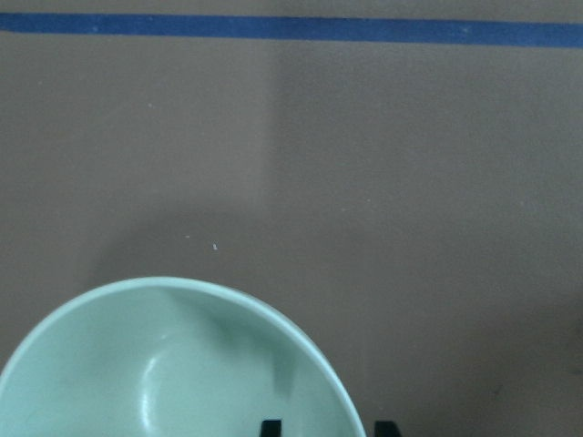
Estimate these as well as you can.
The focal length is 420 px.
How far does the camera sit from the point at (145, 26)? Answer in centimeters. Reply in plain English.
Looks like 19.6 cm.

Based on this photo, what's the distance between the point at (145, 26) and the point at (411, 259)? Answer in centimeters. Reply in plain English.
Best guess: 16.1 cm.

what depth is the point at (99, 147) at
Answer in centimeters. Reply in plain English.
19.9 cm or so.

